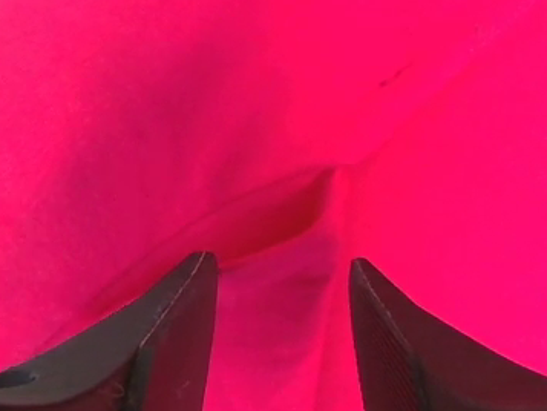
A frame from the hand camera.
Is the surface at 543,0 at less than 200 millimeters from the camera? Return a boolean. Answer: True
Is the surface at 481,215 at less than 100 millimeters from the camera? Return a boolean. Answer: False
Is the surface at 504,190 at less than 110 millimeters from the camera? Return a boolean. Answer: False
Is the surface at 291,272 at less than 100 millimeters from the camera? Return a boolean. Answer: False
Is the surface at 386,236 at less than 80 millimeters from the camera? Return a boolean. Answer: False
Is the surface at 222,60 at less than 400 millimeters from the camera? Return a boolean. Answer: True
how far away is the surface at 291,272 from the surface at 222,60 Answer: Approximately 59 millimeters
